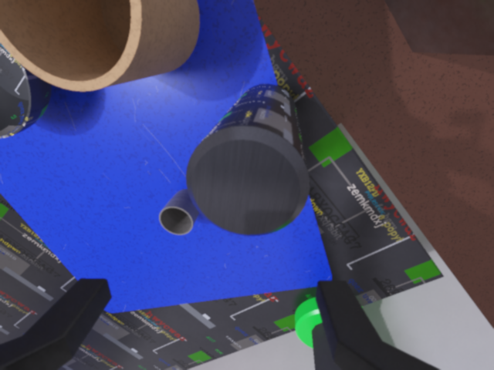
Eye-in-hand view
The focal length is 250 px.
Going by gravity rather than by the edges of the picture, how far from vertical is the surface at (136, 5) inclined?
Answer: Approx. 90 deg
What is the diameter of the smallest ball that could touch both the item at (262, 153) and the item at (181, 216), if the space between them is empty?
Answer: Approx. 8 centimeters
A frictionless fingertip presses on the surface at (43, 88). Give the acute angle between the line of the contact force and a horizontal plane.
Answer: Approx. 15 deg
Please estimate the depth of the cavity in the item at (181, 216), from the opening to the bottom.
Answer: Approx. 3 centimeters
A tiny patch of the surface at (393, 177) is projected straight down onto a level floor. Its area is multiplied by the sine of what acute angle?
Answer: Approx. 90 deg
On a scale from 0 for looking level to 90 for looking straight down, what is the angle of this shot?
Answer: Approx. 61 deg
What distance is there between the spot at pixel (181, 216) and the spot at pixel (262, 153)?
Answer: Approx. 20 centimeters
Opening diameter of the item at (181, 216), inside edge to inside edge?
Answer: Approx. 3 centimeters
